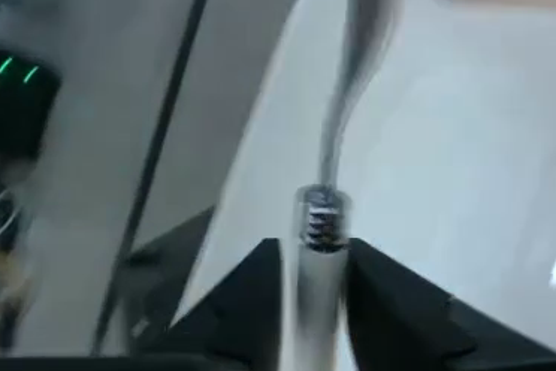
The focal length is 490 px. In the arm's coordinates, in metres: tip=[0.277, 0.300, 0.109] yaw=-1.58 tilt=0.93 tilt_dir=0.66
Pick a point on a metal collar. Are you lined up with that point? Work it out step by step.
Metal collar: pixel (322, 217)
Where the gripper would land, going straight down: (472, 294)
Offset right in the picture ≈ 0.013 m (measured in the arm's xy plane; from this camera angle, the point appears left of the landing spot)
Offset up in the picture ≈ 0.005 m
Picture right, in the arm's axes = (cos(yaw), sin(yaw)) = (cos(-1.58), sin(-1.58)) = (-0.009, -1.000)
Picture up, in the arm's axes = (-sin(yaw), cos(yaw)) = (1.000, -0.009)
Move = offset right * picture right + offset up * picture up = 0.013 * (-0.009, -1.000) + 0.005 * (1.000, -0.009) = (0.005, -0.013) m
Goal = tip + move = (0.277, 0.300) + (0.005, -0.013) = (0.282, 0.287) m
Distance to move = sqrt(0.005^2 + (-0.013)^2) = 0.014 m
Lined up (within 0.02 m)? 0.014 < 0.02, so yes
